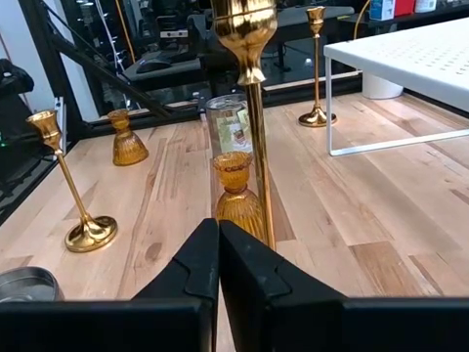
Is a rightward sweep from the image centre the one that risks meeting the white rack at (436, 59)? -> yes
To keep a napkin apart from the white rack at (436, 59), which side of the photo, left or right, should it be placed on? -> left
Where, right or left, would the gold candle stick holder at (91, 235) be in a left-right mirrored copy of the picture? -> right
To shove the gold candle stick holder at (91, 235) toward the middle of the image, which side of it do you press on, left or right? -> left
